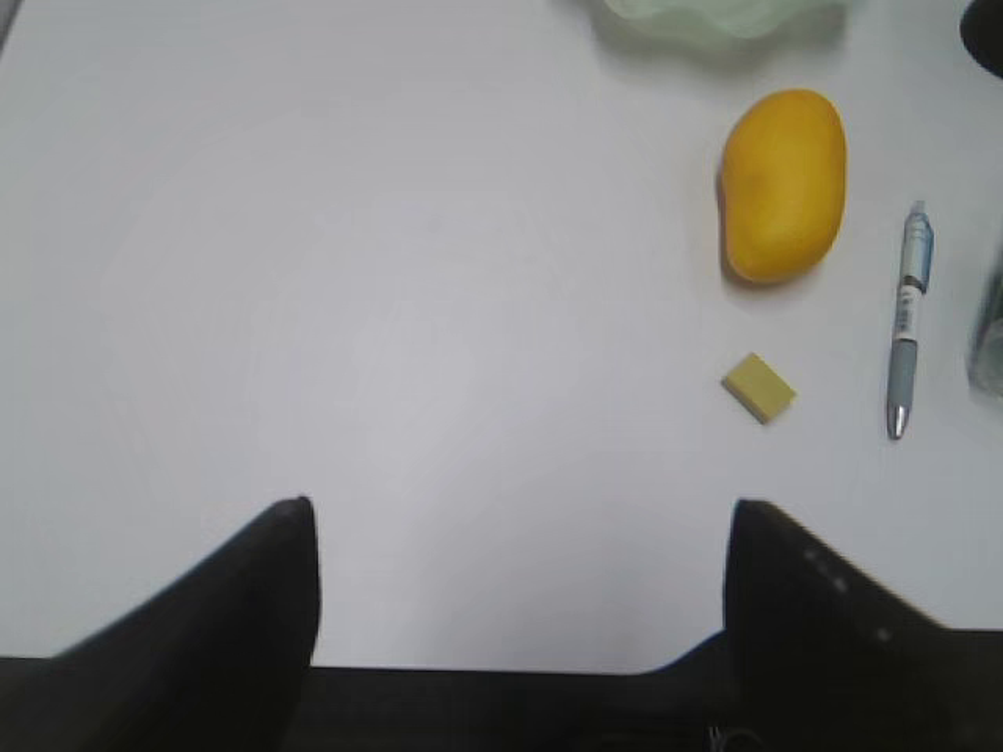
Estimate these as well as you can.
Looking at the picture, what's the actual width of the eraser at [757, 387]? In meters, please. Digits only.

0.032

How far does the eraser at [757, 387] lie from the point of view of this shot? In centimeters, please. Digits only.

39.9

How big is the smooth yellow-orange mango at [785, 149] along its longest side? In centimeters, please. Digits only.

10.5

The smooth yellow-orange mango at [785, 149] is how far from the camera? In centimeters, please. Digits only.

40.4

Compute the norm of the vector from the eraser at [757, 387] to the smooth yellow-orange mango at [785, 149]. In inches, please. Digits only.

4.9

